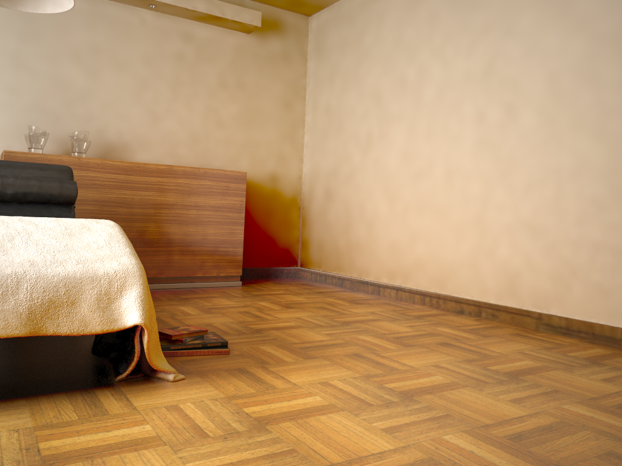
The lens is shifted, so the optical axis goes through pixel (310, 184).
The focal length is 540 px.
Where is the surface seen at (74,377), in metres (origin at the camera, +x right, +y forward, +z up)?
(-0.77, 1.75, -0.63)

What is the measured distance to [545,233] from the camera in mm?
2892

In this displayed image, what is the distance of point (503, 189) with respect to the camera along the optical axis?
3138 millimetres

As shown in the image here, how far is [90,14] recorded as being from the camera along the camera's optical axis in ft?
13.3

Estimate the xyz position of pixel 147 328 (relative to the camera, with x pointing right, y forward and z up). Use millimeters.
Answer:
(-499, 1636, -439)

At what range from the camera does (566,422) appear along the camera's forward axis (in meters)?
1.53

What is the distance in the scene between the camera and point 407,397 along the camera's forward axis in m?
1.69

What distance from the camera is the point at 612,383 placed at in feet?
6.36

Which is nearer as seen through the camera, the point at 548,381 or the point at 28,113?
the point at 548,381

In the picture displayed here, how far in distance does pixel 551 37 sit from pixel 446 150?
93 cm

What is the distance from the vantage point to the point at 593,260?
2659mm

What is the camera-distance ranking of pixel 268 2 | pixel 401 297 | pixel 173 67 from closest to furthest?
pixel 401 297, pixel 173 67, pixel 268 2

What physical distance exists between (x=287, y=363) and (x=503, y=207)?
1.73m

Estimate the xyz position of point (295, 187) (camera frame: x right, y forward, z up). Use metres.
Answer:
(-0.14, 4.99, -0.02)

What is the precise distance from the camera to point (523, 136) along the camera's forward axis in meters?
3.05

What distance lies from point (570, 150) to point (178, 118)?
2944 mm

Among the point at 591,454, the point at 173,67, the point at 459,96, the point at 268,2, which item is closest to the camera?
the point at 591,454

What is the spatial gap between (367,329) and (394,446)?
1.41 meters

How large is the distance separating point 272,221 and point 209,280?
3.17 ft

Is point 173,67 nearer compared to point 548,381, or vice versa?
point 548,381

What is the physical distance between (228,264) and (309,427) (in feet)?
9.15

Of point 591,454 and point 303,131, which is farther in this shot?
point 303,131

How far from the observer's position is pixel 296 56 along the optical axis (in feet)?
16.5
